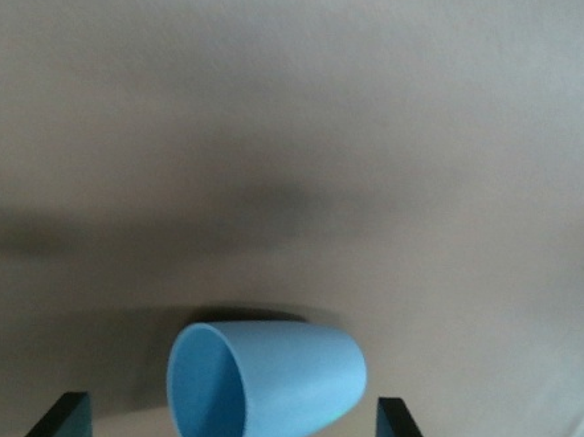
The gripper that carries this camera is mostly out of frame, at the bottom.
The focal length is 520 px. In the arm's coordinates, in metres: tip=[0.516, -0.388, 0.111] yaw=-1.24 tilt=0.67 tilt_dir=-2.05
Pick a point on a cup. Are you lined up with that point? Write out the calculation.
Cup: at (254, 387)
Where the gripper would land if lowered straight down: (126, 247)
Gap right in the image ≈ 0.036 m
Gap up in the image ≈ -0.056 m
Image right, in the arm's axes = (cos(yaw), sin(yaw)) = (cos(-1.24), sin(-1.24)) = (0.325, -0.946)
Image up, in the arm's axes = (-sin(yaw), cos(yaw)) = (0.946, 0.325)
Move = gap right × image right + gap up × image up = 0.036 × (0.325, -0.946) + (-0.056) × (0.946, 0.325) = (-0.041, -0.052) m
Target = tip + move = (0.516, -0.388) + (-0.041, -0.052) = (0.475, -0.440) m
Length of the move = √((-0.041)² + (-0.052)²) = 0.066 m
Lined up (within 0.02 m)? 0.066 ≥ 0.02, so no
